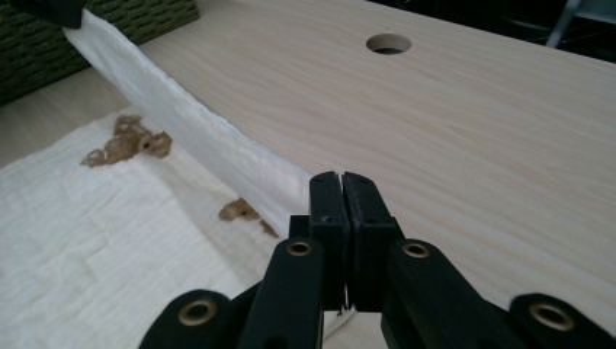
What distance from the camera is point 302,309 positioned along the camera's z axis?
53mm

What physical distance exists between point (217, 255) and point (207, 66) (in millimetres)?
235

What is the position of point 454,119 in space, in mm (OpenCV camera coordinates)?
(121, -45, 260)

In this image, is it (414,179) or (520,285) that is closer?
(520,285)

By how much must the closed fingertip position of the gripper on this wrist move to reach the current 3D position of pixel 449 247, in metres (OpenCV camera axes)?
(0.076, 0.037, 0.076)

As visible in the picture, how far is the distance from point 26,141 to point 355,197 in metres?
0.34

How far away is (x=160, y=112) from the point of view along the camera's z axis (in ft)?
0.73

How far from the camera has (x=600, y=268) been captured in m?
0.17

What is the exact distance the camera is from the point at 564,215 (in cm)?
19.5

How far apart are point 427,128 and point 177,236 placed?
20.5cm

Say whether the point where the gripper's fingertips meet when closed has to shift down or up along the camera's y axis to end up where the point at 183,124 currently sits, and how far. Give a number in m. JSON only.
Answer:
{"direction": "up", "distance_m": 0.039}

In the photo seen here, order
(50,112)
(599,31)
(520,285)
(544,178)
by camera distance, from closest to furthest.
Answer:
(520,285)
(544,178)
(50,112)
(599,31)

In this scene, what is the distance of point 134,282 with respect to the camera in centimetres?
19.0

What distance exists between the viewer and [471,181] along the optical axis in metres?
0.22

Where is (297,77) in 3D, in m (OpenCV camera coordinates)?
(-0.011, -0.097, 0.318)

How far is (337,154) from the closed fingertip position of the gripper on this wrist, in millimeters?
135

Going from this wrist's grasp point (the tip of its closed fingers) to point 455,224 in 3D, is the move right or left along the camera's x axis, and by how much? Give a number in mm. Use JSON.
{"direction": "right", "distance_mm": 84}

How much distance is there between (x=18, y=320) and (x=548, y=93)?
415 millimetres

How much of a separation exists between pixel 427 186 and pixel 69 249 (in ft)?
0.81

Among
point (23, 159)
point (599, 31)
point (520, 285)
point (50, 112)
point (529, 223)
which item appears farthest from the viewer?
point (599, 31)

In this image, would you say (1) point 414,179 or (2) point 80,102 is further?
(2) point 80,102

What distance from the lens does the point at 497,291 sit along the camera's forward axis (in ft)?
0.56

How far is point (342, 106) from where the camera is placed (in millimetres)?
282

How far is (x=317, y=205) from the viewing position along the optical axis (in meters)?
0.08

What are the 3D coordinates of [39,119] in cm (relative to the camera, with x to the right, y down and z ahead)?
(-26.6, -5.4, 31.2)

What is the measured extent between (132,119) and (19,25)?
0.16 metres

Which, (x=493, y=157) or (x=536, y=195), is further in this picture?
(x=493, y=157)
